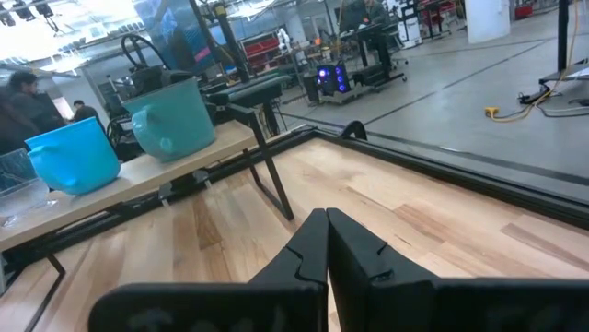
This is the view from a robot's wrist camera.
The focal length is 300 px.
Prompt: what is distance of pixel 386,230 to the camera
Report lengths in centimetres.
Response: Approximately 37.3 centimetres.

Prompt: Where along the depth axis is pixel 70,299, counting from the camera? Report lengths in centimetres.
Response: About 45.9 centimetres.

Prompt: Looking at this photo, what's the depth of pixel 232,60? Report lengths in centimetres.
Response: Around 137.3 centimetres.

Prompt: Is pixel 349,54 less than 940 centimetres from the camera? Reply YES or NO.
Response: YES.

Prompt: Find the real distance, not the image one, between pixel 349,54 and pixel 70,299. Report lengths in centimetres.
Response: That's roughly 501.7 centimetres.

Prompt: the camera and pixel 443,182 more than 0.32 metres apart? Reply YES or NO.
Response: YES.

